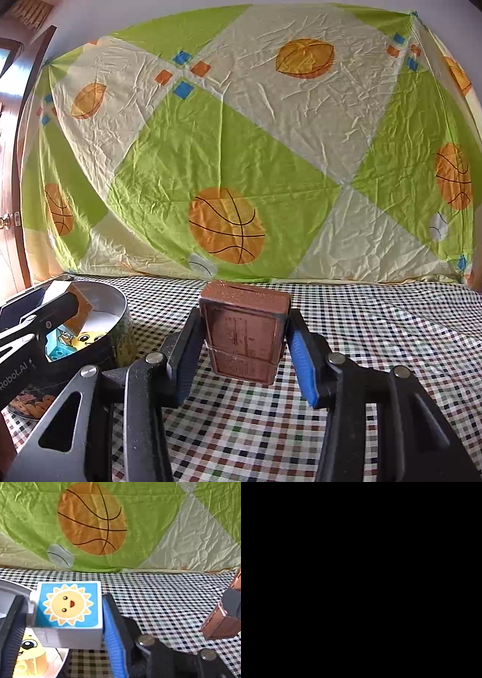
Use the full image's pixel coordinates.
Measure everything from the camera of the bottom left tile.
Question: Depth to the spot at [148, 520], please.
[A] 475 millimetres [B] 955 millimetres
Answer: A

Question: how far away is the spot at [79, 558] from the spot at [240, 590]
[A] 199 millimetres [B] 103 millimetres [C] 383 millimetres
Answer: C

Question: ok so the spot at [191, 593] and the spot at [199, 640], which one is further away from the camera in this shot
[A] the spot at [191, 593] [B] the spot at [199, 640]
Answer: A

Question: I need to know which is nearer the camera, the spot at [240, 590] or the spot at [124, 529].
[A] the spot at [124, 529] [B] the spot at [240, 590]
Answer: B

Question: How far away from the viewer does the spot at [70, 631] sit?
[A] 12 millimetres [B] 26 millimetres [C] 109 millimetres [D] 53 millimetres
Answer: C

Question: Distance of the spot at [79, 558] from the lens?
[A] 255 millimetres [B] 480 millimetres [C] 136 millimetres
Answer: B

